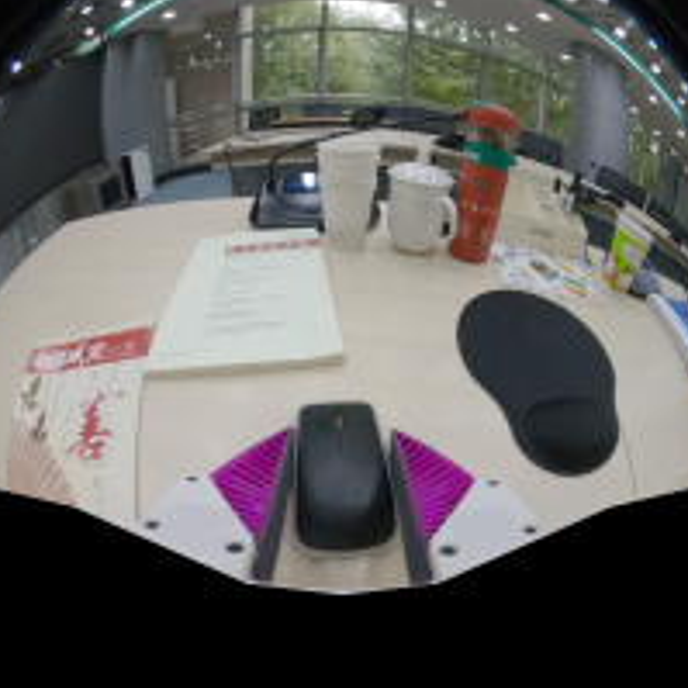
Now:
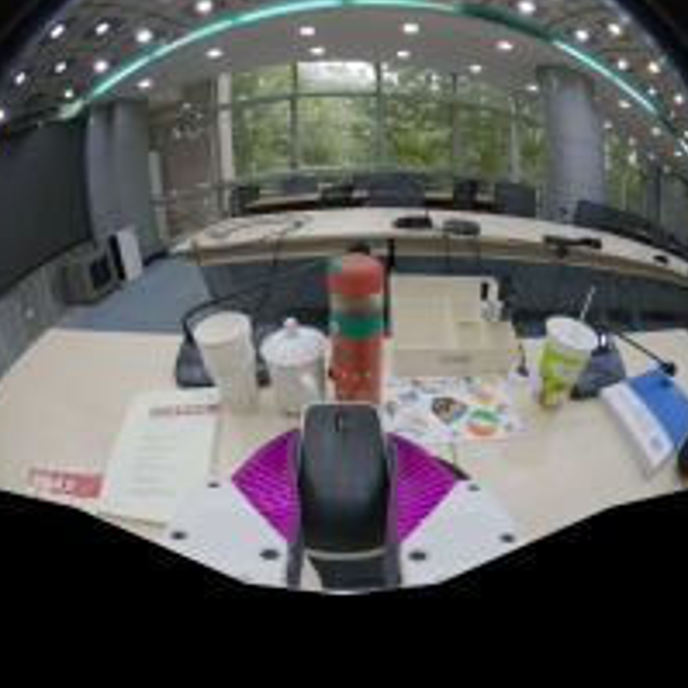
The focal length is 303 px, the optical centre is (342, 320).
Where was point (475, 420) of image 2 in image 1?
[568, 283]
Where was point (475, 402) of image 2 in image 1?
[562, 271]
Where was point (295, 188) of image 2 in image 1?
[318, 112]
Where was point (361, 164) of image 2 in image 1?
[386, 97]
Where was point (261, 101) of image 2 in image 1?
[284, 32]
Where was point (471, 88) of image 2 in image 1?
[501, 45]
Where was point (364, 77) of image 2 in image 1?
[394, 19]
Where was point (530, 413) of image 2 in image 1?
[605, 290]
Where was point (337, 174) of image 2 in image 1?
[360, 103]
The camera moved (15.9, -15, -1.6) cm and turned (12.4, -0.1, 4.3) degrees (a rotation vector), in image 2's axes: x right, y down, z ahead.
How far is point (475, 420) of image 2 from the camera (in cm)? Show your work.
In image 1: (568, 283)
Lens distortion: too large to triangulate
Depth by eye ≈ 39.7 cm
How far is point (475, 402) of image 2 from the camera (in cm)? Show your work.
In image 1: (562, 271)
Lens distortion: too large to triangulate
Depth by eye ≈ 42.8 cm
